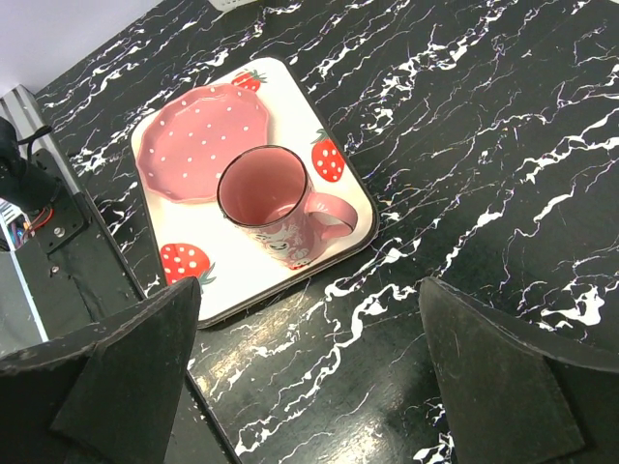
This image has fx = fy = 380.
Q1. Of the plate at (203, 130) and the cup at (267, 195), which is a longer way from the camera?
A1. the plate

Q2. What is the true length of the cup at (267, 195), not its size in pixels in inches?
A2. roughly 5.3 inches

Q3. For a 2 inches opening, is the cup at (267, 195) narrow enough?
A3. nope

